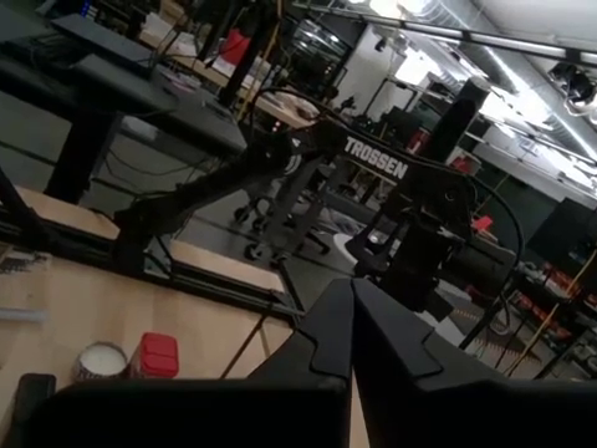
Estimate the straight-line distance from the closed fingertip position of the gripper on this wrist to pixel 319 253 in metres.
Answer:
3.530

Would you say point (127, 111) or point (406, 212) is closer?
point (406, 212)

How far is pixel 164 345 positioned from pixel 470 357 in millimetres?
528

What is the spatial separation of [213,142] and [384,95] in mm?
4689

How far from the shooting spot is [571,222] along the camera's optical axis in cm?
248.3

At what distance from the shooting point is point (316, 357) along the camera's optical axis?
6.3 centimetres

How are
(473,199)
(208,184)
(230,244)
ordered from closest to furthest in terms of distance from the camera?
(473,199) → (208,184) → (230,244)

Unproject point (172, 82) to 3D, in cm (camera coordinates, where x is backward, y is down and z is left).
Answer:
(-133.3, -46.2, 41.2)

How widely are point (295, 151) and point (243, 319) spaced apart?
1.373ft

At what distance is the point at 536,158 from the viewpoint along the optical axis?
507.3 centimetres

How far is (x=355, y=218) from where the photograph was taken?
2.898 m

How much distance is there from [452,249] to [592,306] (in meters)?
2.340

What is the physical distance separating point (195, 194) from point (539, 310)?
2.591 meters

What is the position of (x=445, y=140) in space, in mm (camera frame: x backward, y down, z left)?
(-1804, -380, -668)

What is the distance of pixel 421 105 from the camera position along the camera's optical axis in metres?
5.156

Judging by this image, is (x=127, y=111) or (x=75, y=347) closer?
(x=75, y=347)

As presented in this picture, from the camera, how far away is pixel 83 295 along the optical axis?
652 millimetres

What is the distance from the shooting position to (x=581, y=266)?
2264 mm

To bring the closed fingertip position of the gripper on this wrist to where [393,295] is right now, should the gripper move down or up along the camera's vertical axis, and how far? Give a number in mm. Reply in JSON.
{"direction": "down", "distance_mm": 77}

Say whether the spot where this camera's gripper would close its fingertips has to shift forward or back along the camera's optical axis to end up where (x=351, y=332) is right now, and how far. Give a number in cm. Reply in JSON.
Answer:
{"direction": "back", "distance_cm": 3.5}

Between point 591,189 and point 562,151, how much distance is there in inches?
22.73

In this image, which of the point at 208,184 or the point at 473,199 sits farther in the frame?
the point at 208,184

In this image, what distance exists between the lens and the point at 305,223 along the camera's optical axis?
9.553 feet

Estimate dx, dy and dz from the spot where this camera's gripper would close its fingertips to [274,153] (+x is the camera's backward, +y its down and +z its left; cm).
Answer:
(-45.8, -11.7, 4.8)

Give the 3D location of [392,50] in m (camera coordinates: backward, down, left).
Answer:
(-5.224, -2.264, -1.228)

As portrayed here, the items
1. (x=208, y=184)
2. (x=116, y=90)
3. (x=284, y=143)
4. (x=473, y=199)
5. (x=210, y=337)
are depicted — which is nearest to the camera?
(x=473, y=199)

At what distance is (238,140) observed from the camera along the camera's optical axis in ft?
4.020
